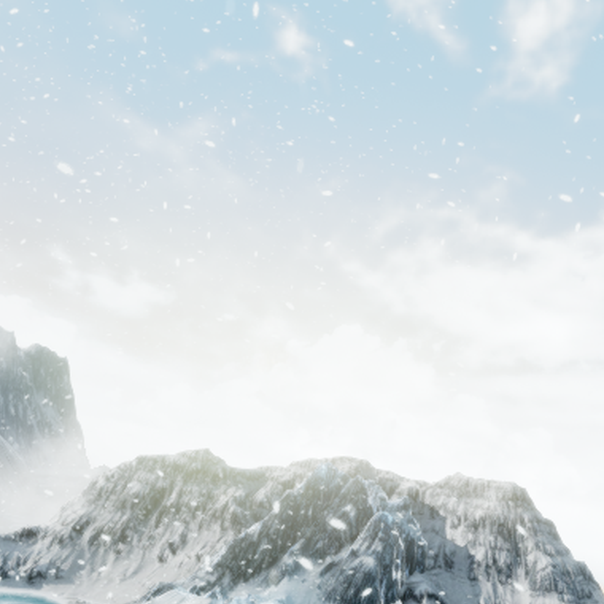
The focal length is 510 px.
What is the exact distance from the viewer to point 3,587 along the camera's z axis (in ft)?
47.8

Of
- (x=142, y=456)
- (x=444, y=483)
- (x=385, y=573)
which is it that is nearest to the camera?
(x=385, y=573)

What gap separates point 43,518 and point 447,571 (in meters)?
27.3

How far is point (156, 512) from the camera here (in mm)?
18502

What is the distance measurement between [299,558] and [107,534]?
24.6ft

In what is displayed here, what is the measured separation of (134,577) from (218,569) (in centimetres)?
378

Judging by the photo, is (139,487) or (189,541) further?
(139,487)

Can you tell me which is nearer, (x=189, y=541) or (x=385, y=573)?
(x=385, y=573)

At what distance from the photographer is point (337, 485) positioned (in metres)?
17.5

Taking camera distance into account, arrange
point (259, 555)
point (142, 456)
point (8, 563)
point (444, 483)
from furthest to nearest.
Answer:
point (142, 456)
point (444, 483)
point (8, 563)
point (259, 555)

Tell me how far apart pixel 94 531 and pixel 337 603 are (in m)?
9.67

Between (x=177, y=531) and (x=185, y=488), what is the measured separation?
1.93 metres

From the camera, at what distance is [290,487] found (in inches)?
803

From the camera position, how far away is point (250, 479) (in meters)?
20.6

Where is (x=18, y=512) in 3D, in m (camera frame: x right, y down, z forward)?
(-19.72, 15.08, 35.36)

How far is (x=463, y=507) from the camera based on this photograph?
17.2 m

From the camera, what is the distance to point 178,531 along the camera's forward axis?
17.7 meters

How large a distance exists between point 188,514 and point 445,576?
31.4 ft

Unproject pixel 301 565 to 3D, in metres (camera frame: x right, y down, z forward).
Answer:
(0.00, 7.84, 14.03)

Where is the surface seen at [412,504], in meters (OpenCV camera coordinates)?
(4.31, 7.96, 18.45)

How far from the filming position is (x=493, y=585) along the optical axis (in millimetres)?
13931

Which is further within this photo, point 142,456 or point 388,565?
point 142,456

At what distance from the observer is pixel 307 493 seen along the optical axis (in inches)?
665
